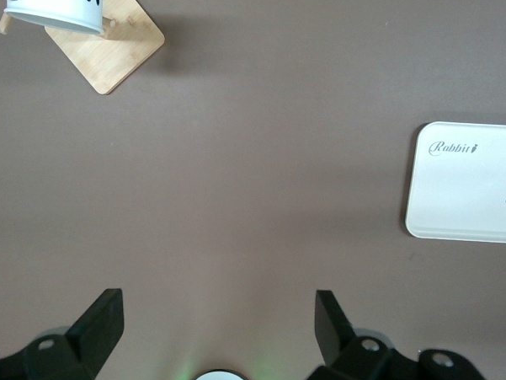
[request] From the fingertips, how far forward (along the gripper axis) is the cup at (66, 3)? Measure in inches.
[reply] Estimated 6.9 in.
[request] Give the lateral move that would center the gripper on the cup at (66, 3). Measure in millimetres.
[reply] Approximately 162 mm to the left.
